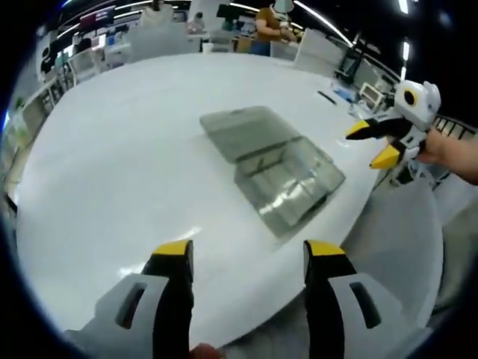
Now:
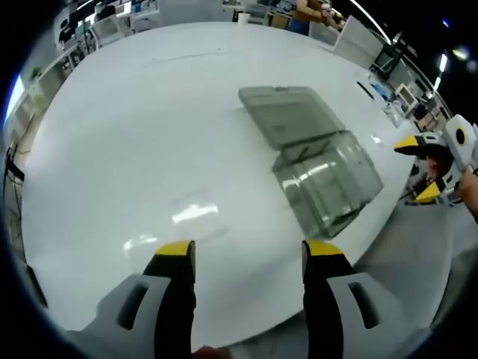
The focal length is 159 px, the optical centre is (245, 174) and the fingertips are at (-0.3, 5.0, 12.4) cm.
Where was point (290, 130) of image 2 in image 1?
[245, 145]
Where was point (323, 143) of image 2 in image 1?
[279, 151]
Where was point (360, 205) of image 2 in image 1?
[321, 198]
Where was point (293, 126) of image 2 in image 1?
[248, 142]
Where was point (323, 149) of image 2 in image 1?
[281, 157]
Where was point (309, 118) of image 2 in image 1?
[264, 132]
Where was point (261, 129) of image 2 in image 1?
[219, 149]
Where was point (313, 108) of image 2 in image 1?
[268, 122]
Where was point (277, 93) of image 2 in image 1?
[234, 115]
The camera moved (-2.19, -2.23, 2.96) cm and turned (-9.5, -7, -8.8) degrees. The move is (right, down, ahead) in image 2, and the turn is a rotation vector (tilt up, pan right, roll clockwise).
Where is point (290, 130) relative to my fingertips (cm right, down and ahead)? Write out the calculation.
Match in image 1: (245, 145)
Lens distortion: too large to triangulate
Depth by eye ≈ 21.4 cm
Right of the camera ≈ 6.4 cm
Down from the camera ≈ -6.2 cm
Offset = (right, down, depth) - fingertips = (6.4, -6.2, 21.4) - (-0.3, 5.0, 12.4) = (6.7, -11.2, 9.0) cm
Is that point where the fingertips would close? no
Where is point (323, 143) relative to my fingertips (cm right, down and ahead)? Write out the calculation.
Match in image 1: (279, 151)
Lens distortion: too large to triangulate
Depth by eye ≈ 22.3 cm
Right of the camera ≈ 12.0 cm
Down from the camera ≈ -4.8 cm
Offset = (right, down, depth) - fingertips = (12.0, -4.8, 22.3) - (-0.3, 5.0, 12.4) = (12.3, -9.8, 9.9) cm
Is that point where the fingertips would close? no
